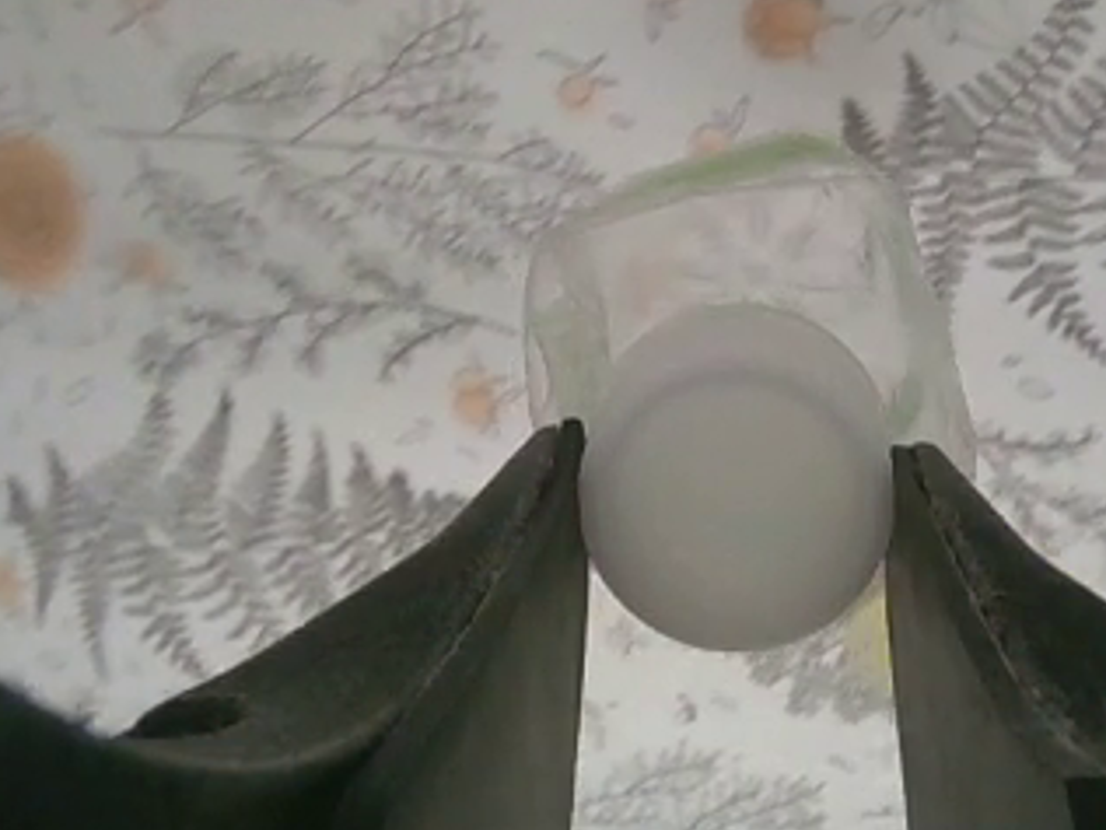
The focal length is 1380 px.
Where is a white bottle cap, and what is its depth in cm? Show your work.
Position in the image: (740, 450)
Edge pixels: (736, 306), (736, 649)
Apparent size = 649 - 306 = 343 px
Physical size ≈ 3.4 cm
Distance = focal length * physical size / apparent size = 1380 * 3.4 / 343 = 13.7 cm
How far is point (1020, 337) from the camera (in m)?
0.351
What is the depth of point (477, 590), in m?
0.096
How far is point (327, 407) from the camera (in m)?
0.399
